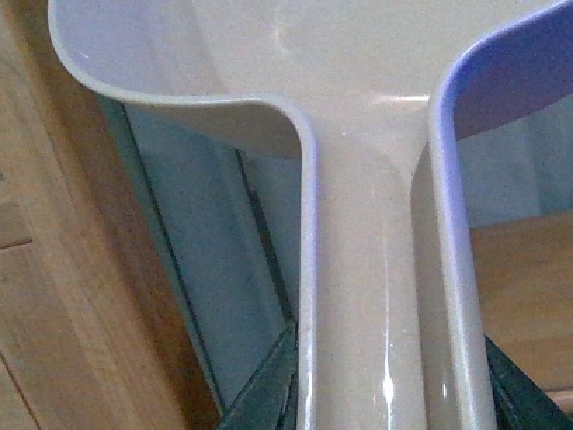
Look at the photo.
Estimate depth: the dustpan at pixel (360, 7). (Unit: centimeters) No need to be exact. 20 cm.
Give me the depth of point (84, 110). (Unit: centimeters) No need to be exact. 43 cm.
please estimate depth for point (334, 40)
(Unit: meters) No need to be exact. Looks like 0.20 m.
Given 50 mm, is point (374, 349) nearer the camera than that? No
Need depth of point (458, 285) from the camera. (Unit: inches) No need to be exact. Point (458, 285) sits about 3 in away.
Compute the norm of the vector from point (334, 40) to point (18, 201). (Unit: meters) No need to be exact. I'd say 0.32 m.
